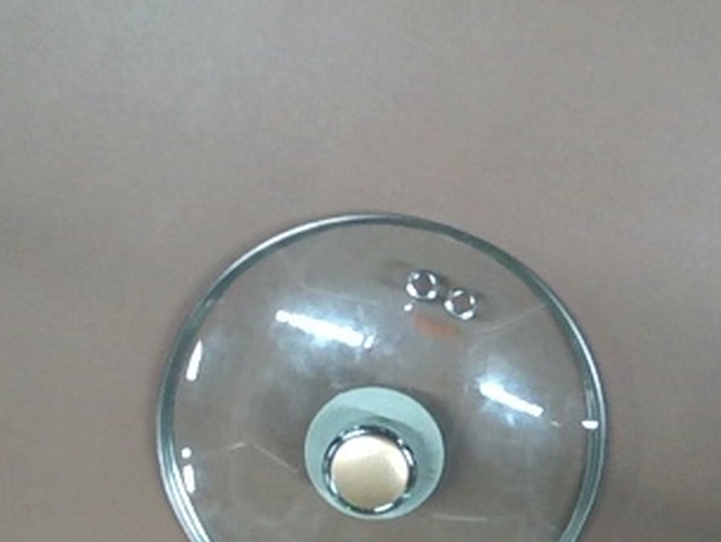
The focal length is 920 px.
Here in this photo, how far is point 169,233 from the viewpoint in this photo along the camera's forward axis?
1.608 ft

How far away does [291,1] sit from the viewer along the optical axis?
47.0 centimetres

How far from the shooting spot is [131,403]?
1.654 ft

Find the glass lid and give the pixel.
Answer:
(384, 427)

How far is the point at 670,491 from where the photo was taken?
19.15 inches

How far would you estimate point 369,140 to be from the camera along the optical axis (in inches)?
18.72

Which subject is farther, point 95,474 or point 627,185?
point 95,474

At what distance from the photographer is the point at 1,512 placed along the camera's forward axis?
51.9cm

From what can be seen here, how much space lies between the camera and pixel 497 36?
0.464 meters

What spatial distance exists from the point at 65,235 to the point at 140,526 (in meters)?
0.168

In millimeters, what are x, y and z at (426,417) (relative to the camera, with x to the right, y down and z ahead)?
(34, 75, 463)

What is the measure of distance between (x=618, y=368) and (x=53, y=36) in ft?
1.118

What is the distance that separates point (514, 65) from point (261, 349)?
0.196 meters

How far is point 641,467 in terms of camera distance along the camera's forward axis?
0.486 m

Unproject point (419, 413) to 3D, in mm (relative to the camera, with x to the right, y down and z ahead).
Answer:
(30, 73, 463)

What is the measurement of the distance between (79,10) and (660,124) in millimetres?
301
